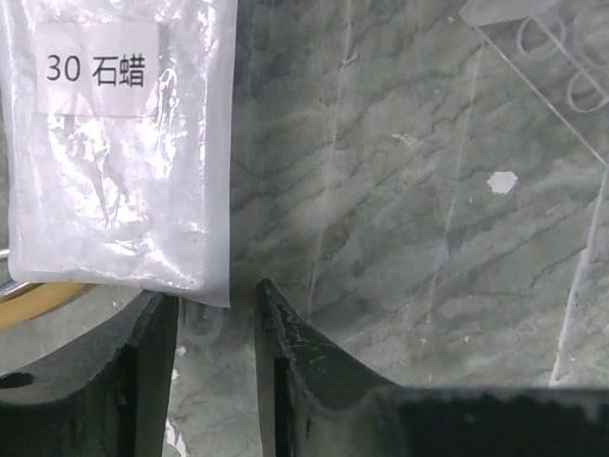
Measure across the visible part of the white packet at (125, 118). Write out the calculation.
Physical span ≈ 5.4 cm
Opposite edges: (4, 114), (231, 122)
Apparent span = √((231 − 4)² + (122 − 114)²) = 227 px
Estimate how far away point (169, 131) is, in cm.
11.2
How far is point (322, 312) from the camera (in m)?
0.15
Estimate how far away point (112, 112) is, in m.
0.11
